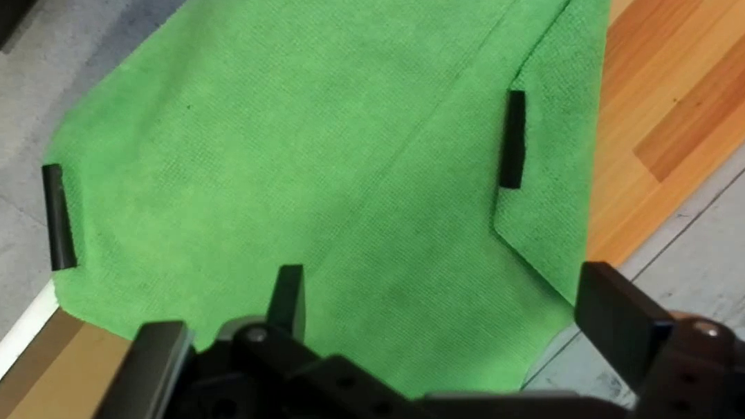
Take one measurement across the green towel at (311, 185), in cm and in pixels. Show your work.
Actual size ≈ 25.5 cm
Edges: (64, 185), (589, 185)
Size in pixels = 589 - 64 = 525 px
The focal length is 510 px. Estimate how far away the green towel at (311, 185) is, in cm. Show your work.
Distance = focal length · actual size / size in pixels = 510 · 25.5 / 525 = 24.8 cm
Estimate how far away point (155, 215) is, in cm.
24.5
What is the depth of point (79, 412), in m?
0.37
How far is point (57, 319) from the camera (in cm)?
29.0
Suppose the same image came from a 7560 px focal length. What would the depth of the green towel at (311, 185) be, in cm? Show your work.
Distance = focal length · actual size / size in pixels = 7560 · 25.5 / 525 = 367.2 cm
